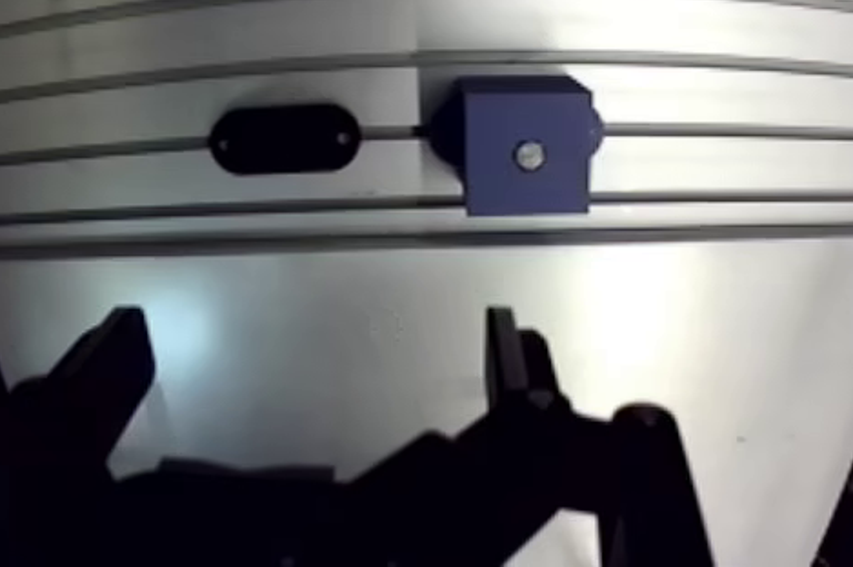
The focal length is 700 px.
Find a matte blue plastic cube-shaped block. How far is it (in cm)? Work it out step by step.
Pixel: (519, 111)
Edge pixels: (461, 146), (595, 146)
Size in the image = 595 - 461 = 134 px
Actual size ≈ 8.0 cm
Depth = focal length × actual size / size in the image = 700 × 8.0 / 134 = 41.8 cm
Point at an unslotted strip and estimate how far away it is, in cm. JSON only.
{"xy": [410, 24], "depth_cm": 44.2}
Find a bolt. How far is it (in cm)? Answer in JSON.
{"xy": [528, 153], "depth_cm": 40.3}
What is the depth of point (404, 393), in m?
0.535
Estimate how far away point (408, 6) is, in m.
0.437
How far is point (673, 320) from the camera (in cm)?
51.4
